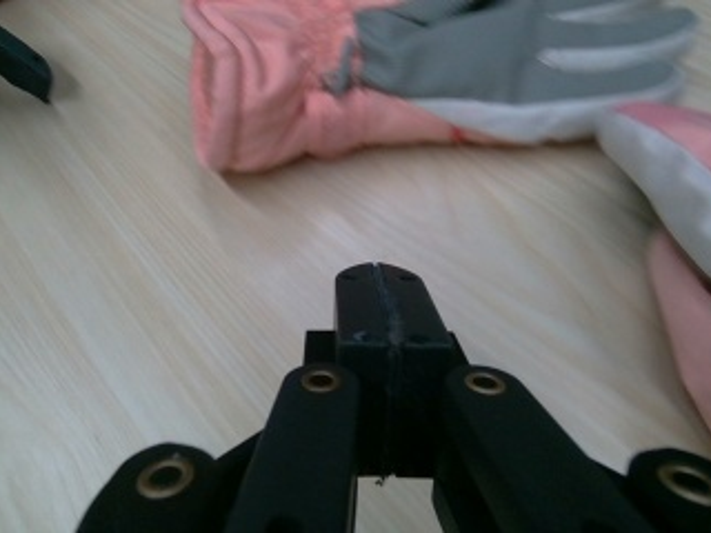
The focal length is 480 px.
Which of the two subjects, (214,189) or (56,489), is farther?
(214,189)

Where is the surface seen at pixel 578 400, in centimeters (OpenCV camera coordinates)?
(6.8, 4.1, 15.2)

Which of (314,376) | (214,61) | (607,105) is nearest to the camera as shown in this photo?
(314,376)

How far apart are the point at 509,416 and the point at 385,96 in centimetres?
14.1

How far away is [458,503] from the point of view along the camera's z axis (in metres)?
0.068

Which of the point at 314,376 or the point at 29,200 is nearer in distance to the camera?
the point at 314,376

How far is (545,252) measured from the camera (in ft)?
0.587

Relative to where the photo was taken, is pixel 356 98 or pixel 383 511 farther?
pixel 356 98

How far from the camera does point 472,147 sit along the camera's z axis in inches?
8.06

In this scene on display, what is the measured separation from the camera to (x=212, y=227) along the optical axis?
0.188 metres

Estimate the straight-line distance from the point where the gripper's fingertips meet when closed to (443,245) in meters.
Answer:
0.077

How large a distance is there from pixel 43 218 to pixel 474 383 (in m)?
0.195

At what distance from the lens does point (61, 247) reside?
7.33 inches

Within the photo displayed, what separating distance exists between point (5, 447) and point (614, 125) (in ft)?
0.728

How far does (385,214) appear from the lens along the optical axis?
7.43 inches

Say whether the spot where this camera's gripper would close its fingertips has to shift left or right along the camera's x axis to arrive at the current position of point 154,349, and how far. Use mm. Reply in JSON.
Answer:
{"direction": "left", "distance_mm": 72}

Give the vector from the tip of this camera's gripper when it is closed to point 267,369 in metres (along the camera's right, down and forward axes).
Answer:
(-0.031, 0.026, 0.046)

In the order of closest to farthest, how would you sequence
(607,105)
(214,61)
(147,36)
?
(214,61)
(607,105)
(147,36)

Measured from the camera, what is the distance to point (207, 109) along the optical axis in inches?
7.07

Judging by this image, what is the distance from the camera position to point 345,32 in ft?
0.593

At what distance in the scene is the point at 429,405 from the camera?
8.0cm

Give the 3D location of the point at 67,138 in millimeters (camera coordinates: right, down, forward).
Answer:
(-135, -60, 217)

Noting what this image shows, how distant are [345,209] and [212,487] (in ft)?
0.474

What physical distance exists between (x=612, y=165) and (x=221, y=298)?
161 mm

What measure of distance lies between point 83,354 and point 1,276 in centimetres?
5.5

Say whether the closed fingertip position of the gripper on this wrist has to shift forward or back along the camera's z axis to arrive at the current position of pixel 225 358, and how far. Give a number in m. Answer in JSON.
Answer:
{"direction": "forward", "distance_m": 0.048}

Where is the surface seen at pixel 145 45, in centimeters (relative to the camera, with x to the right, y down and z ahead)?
(-11.2, -11.8, 24.9)
